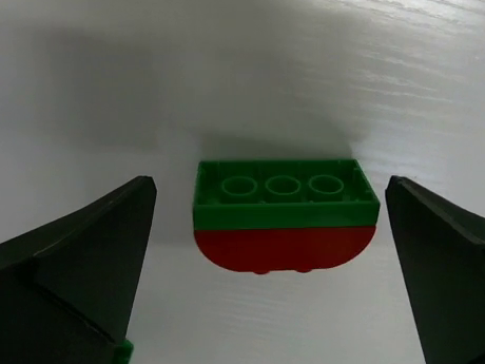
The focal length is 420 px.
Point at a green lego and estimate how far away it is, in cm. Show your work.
Position in the image: (240, 194)
Endpoints: (195, 195), (373, 193)
Size in the image = sqrt((373 - 195)^2 + (195 - 193)^2) = 178 px
Actual size: about 6.4 cm
Distance = focal length * actual size / size in the image = 420 * 6.4 / 178 = 15.1 cm
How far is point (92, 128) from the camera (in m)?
0.162
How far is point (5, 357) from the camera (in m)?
0.068
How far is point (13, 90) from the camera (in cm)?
15.5
